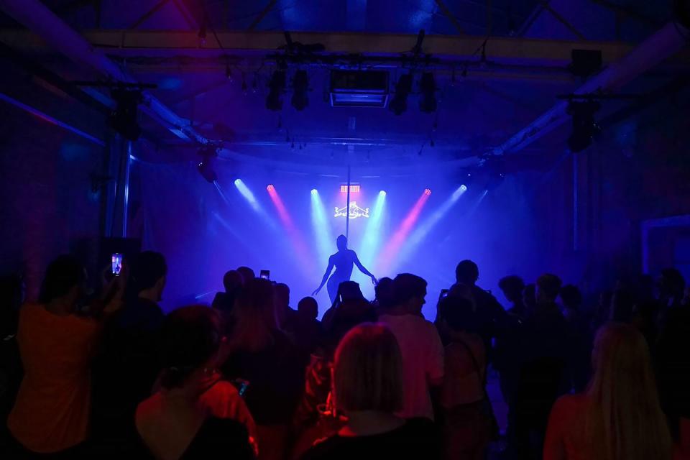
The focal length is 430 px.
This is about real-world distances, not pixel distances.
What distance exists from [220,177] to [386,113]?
427 centimetres

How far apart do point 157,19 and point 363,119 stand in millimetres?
4819

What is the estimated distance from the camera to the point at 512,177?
10297mm

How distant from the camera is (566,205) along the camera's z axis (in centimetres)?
806

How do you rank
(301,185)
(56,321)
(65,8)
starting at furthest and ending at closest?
1. (301,185)
2. (65,8)
3. (56,321)

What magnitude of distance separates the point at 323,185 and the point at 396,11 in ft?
21.8

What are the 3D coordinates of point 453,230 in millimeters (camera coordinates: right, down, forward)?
(2995, 10, 12023)

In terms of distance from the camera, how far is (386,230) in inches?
504

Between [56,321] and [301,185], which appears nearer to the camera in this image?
[56,321]

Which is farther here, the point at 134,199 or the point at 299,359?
the point at 134,199

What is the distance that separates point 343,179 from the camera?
506 inches

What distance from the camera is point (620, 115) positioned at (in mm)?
6336

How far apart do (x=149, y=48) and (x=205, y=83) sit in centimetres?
288

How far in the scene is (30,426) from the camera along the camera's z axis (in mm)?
2076

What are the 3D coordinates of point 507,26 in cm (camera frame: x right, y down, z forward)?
(238, -297, 636)

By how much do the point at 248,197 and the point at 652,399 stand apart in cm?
1152

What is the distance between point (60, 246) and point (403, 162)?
8.80 meters

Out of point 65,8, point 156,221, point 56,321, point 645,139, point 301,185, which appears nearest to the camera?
point 56,321

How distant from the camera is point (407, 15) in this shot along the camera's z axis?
264 inches

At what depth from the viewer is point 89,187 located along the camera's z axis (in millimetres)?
6234

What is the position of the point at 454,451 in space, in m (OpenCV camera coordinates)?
(0.62, 1.26, 2.47)

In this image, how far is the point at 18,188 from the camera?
4.71 metres

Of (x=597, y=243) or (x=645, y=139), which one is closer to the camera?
(x=645, y=139)
